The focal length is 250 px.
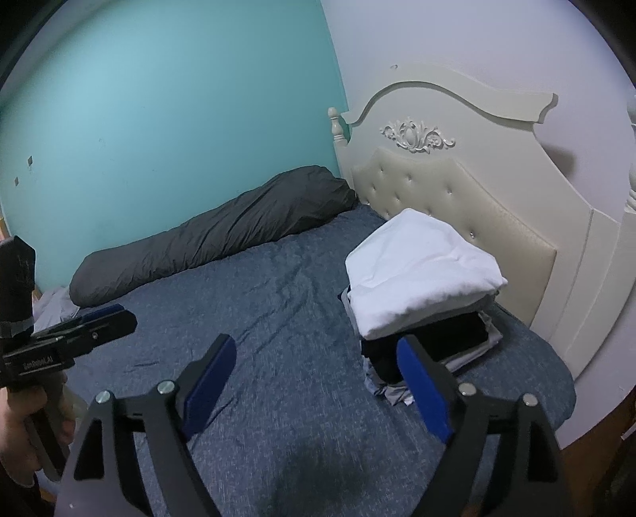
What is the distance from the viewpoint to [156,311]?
885 mm

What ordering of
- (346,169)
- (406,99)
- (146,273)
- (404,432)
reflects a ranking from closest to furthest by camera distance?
(404,432) < (406,99) < (146,273) < (346,169)

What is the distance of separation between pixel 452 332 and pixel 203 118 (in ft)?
4.589

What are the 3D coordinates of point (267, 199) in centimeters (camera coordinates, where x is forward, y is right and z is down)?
(113.7, -24.9, -36.2)

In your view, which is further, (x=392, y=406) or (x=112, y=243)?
(x=112, y=243)

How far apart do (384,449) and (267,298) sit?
61.1 cm

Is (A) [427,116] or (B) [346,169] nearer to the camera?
(A) [427,116]

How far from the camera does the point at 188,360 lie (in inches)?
25.42

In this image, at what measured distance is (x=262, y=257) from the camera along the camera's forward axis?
1.076 metres

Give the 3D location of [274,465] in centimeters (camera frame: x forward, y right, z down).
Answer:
(36.4, -8.6, 36.3)

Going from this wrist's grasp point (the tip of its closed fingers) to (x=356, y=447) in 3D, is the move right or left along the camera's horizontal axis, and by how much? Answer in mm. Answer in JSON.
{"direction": "right", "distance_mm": 67}

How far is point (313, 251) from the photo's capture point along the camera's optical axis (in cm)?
101.6

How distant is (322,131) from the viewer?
3.991 ft

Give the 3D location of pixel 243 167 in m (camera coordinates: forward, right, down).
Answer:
(1.214, -0.410, -0.584)

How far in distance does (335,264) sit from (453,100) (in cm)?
67.8

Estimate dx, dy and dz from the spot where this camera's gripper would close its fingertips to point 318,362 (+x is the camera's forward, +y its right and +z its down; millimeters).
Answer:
(445, -3, 175)

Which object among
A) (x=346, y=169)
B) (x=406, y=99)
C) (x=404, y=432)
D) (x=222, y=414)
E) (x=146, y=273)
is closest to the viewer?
(x=404, y=432)

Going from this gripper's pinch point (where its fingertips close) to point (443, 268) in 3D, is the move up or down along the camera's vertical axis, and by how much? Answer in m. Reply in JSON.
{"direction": "up", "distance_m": 0.047}

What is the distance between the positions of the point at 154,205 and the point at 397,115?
1306 millimetres

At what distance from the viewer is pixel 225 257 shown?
114.8 cm

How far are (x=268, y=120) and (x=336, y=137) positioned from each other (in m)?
0.384

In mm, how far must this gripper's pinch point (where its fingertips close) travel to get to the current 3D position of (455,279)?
257

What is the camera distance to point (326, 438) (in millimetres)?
400

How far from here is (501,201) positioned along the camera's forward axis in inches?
17.35

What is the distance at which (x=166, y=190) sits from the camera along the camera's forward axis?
113.9 centimetres

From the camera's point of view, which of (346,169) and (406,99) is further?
(346,169)

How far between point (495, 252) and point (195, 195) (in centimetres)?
138.7
